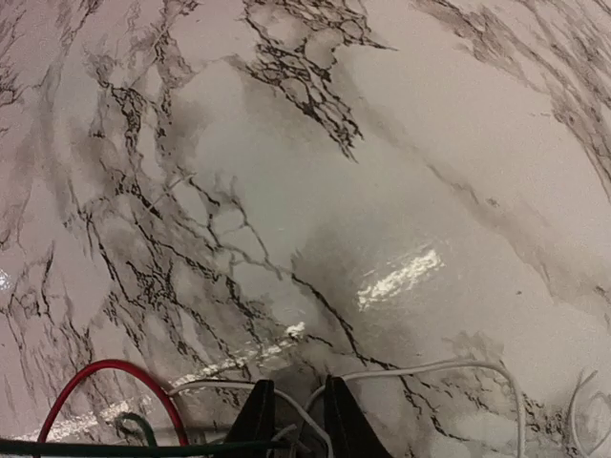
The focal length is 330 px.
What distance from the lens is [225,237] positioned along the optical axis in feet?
0.367

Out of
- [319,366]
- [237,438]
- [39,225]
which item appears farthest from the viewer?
[39,225]

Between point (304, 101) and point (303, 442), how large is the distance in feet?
0.404

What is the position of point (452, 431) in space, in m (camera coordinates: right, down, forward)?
(0.052, 0.069, 0.087)

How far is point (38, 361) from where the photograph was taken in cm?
10.7

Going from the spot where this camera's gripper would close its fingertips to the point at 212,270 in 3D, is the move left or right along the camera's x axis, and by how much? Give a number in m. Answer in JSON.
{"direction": "left", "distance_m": 0.030}

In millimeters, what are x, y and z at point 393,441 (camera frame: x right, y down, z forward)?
(32, 70, 89)

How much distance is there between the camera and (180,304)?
10.7 cm

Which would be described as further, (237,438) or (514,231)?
(514,231)

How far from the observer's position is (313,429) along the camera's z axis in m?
0.093

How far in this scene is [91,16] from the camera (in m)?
0.160

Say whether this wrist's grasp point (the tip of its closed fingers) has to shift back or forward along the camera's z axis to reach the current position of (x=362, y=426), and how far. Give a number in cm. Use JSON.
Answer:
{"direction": "back", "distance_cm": 2.7}

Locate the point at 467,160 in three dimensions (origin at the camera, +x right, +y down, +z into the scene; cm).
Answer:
(6.3, -2.5, 11.0)

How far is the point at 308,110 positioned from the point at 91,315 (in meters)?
0.118

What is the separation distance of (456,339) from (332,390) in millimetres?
44

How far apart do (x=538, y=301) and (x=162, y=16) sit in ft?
0.732

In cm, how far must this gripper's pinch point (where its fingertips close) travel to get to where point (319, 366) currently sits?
1.0

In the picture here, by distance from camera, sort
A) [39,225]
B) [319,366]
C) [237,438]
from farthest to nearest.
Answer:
[39,225], [319,366], [237,438]

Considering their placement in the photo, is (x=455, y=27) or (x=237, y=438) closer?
(x=237, y=438)

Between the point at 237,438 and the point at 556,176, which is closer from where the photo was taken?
the point at 237,438

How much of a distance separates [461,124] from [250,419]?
0.123 meters

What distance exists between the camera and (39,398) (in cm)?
10.2

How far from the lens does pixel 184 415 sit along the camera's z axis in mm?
98

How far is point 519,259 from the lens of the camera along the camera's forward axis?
0.325 feet

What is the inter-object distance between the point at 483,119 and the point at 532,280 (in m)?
0.065

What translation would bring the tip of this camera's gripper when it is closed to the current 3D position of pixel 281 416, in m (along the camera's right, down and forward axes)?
(-0.006, 0.010, 0.001)

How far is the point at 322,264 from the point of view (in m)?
0.106
